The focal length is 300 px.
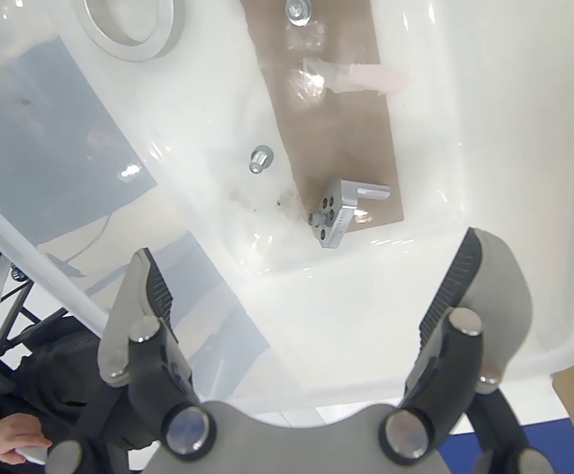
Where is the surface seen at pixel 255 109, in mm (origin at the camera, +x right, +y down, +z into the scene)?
(-15, -71, 162)

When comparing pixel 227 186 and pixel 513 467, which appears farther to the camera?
pixel 227 186

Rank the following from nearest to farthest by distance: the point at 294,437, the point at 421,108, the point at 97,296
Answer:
1. the point at 294,437
2. the point at 97,296
3. the point at 421,108

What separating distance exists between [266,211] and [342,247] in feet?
0.202

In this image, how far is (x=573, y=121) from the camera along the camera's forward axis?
150 mm

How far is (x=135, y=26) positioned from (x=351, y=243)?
0.594ft

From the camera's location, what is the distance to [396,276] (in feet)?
0.752

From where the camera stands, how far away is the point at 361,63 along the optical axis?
0.145m

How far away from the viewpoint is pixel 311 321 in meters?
0.268

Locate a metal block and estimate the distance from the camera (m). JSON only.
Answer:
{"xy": [342, 209], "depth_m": 0.168}

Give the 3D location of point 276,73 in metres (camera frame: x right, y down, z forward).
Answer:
(-0.004, -0.085, 0.151)

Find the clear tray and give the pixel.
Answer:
[505, 106]

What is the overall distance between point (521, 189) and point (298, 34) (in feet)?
0.531

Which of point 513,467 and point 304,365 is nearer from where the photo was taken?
point 513,467

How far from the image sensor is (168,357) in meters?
0.081

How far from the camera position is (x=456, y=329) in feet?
0.249

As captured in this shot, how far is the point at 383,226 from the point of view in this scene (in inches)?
7.96

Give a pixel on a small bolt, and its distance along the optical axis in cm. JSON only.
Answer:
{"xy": [261, 159], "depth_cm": 16.9}

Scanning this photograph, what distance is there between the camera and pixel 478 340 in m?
0.074

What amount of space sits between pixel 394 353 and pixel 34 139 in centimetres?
32.1
